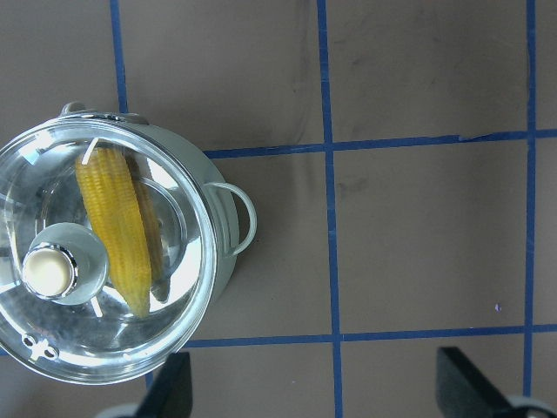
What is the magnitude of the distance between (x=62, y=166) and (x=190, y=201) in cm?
14.7

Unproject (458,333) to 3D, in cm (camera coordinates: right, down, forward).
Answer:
(21.8, 15.8, 50.1)

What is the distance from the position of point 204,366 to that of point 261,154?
0.28m

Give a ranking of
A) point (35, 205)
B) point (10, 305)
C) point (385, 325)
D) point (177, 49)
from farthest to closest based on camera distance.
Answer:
1. point (385, 325)
2. point (177, 49)
3. point (35, 205)
4. point (10, 305)

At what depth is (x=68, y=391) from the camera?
20.90 inches

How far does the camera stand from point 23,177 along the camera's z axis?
38.5cm

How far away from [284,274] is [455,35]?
0.34 meters

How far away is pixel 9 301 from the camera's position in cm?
38.3

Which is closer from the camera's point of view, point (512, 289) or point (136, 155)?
point (136, 155)

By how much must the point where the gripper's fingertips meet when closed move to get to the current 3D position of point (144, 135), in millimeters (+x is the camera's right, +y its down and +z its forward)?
(-132, -122, 191)

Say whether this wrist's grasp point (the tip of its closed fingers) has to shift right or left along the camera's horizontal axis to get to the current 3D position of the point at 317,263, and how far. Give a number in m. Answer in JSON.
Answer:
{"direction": "right", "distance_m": 0.030}

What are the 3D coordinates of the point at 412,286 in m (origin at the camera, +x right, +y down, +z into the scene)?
(0.159, 0.100, 0.496)

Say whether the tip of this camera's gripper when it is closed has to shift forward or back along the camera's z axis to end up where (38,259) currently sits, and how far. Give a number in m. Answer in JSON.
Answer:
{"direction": "forward", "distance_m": 0.140}

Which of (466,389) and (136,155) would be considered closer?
(466,389)

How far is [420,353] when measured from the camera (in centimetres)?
50.6

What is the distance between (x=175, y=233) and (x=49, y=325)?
0.485 feet

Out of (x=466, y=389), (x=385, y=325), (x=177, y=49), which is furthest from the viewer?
(x=385, y=325)

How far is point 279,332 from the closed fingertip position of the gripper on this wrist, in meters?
0.36

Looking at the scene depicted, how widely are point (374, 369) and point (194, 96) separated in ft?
1.33

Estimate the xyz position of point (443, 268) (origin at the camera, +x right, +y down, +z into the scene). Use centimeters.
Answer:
(19.5, 7.6, 49.2)

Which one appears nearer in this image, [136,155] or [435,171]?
[136,155]

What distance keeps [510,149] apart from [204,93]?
366 mm

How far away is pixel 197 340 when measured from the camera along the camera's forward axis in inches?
20.25

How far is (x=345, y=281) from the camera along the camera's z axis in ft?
1.63

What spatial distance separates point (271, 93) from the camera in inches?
18.62

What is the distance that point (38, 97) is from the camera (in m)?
0.48

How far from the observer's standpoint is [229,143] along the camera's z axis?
48.2cm
